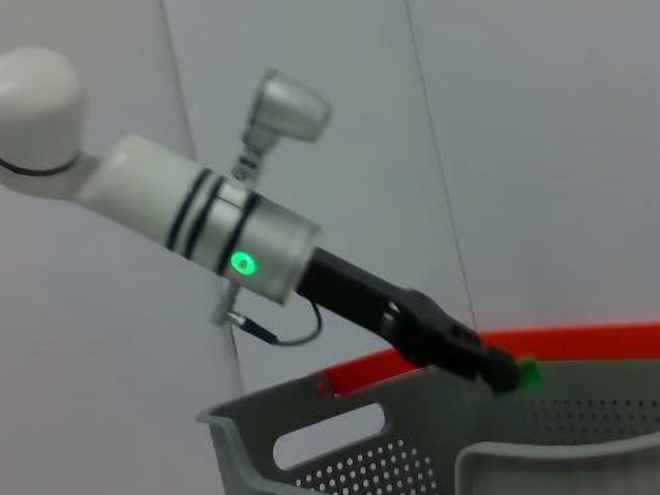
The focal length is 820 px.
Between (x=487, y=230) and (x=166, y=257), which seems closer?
(x=487, y=230)

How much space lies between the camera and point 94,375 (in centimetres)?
93.2

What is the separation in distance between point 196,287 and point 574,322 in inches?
19.80

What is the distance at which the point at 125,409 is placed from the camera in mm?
949

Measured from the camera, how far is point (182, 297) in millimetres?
995

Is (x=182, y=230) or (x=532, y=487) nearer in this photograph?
(x=532, y=487)

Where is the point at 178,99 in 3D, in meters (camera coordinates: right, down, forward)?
(-0.186, -0.182, 1.006)

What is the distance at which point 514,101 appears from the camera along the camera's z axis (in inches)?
25.73

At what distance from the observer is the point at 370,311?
0.535 meters

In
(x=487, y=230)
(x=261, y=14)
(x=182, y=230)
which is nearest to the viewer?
(x=182, y=230)

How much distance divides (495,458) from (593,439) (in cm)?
30.2

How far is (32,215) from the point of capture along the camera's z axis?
35.58 inches

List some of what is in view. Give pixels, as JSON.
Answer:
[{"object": "little green block", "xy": [525, 372]}]

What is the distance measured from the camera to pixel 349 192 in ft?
2.695

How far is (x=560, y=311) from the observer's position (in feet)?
2.139

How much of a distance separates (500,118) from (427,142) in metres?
0.084

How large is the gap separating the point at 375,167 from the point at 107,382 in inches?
15.90

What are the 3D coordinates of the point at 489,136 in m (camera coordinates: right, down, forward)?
(0.130, -0.091, 0.679)
